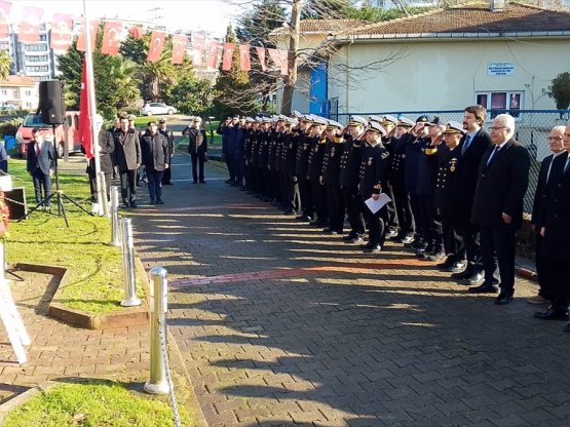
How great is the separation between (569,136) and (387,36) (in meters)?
15.9

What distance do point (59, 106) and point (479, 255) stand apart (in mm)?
9334

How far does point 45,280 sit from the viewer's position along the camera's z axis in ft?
27.5

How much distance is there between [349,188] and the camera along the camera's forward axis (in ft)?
35.0

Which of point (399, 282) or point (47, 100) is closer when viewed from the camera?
point (399, 282)

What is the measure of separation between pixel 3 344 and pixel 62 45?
30.7 feet

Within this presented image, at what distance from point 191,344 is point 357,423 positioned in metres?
2.16

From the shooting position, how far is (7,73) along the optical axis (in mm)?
78005

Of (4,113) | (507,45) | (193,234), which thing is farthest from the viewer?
(4,113)

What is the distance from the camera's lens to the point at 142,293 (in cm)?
735

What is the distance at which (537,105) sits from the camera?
23.1m

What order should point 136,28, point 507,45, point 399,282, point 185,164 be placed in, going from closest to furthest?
point 399,282 < point 136,28 < point 507,45 < point 185,164

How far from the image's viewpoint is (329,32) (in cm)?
2221

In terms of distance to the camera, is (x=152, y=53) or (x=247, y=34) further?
(x=247, y=34)

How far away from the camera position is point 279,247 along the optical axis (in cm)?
1038

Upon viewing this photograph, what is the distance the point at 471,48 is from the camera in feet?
73.4

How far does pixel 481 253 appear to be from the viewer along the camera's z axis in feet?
25.8

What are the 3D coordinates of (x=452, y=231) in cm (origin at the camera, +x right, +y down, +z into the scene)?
(224, 24, 864)

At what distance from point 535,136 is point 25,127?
76.4 ft

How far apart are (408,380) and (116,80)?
155 ft

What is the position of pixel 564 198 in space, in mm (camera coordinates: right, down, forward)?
(2769, -148, 6457)

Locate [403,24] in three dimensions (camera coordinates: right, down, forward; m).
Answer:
(4.27, -6.86, 23.27)

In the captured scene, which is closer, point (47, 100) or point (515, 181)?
point (515, 181)
